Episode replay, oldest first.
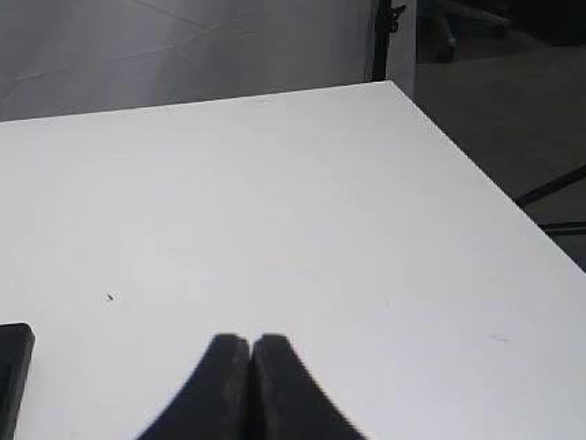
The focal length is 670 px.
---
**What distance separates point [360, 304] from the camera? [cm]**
Approximately 39.2 centimetres

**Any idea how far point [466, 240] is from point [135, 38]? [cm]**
Approximately 69.5 centimetres

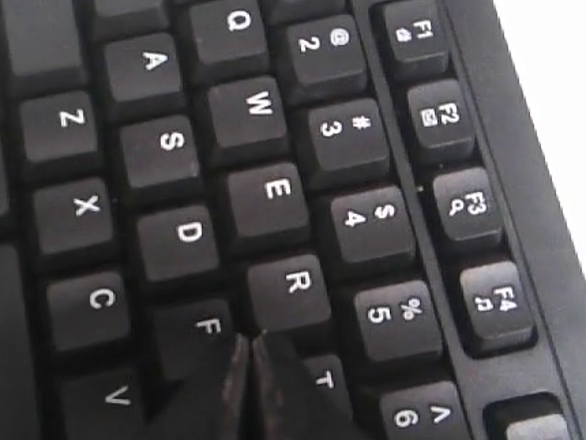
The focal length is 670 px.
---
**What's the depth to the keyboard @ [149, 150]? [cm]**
Approximately 13.3 centimetres

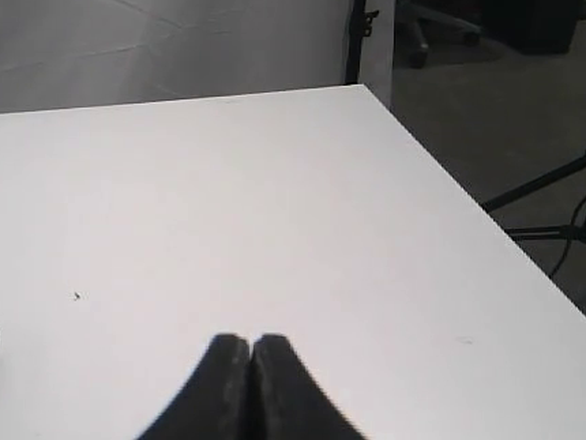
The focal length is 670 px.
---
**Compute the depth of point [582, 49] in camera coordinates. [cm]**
Approximately 294.8 centimetres

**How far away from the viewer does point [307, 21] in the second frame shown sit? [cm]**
Approximately 14.3 centimetres

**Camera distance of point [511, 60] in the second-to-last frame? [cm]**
Approximately 14.5 centimetres

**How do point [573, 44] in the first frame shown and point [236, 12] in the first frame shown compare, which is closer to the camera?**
Point [236, 12] in the first frame shown

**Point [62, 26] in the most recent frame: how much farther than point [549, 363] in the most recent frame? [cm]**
Approximately 58.6 centimetres

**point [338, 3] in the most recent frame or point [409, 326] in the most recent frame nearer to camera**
Point [409, 326] in the most recent frame

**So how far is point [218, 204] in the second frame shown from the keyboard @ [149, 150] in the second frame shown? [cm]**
Approximately 1.8 centimetres

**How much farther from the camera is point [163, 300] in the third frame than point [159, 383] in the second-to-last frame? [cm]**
26.6 centimetres

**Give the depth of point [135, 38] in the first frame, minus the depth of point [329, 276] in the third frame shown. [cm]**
56.5 centimetres

